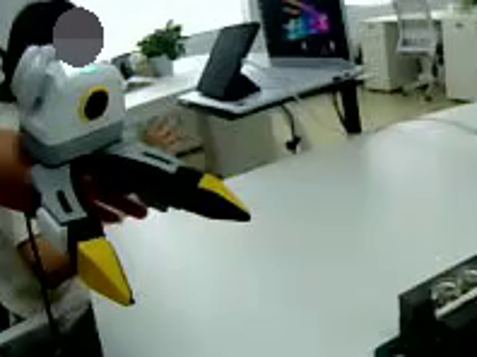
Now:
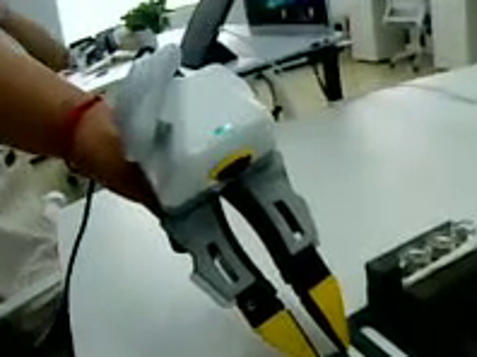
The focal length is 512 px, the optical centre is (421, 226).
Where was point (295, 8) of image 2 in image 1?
[315, 41]
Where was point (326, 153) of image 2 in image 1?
[352, 188]
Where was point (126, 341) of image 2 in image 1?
out of view
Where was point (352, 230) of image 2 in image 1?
[380, 262]
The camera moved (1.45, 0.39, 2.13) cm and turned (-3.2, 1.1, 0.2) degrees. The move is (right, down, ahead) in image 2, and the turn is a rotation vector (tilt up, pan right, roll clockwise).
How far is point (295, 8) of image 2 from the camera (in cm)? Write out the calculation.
Same point in image 1: (315, 41)
Lens distortion: too large to triangulate
Depth ≈ 89.2 cm
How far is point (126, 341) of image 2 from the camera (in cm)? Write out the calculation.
Same point in image 1: out of view, so can't triangulate
Depth ≈ 34.7 cm
